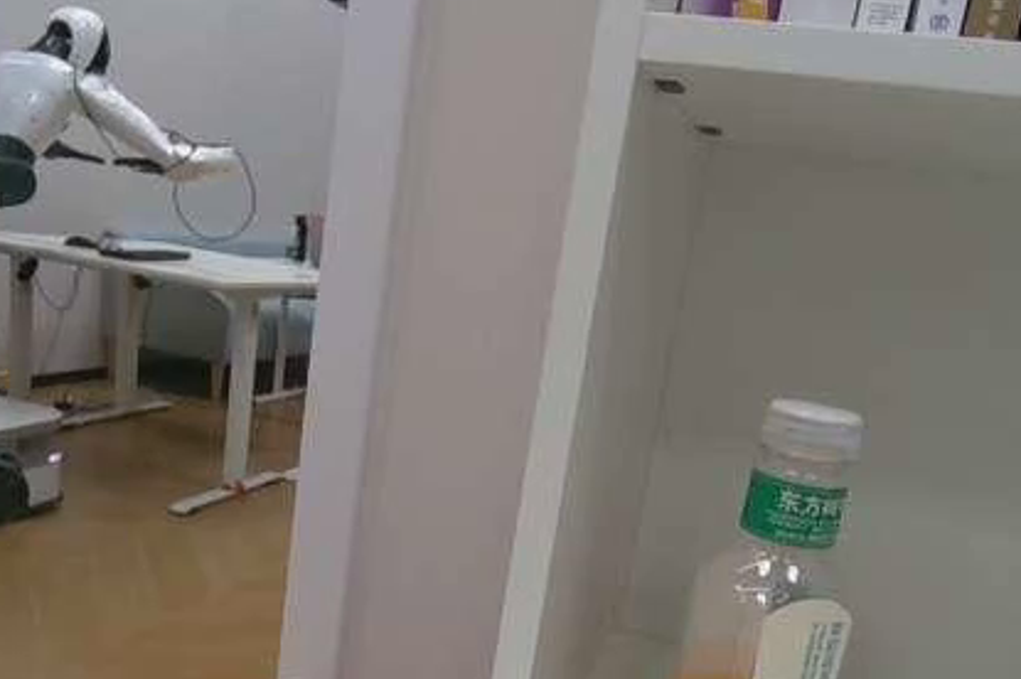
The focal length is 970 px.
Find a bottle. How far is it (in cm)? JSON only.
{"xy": [754, 628], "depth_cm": 40.6}
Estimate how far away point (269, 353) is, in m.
4.521
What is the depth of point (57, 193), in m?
3.918
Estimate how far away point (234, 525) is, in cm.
295.0
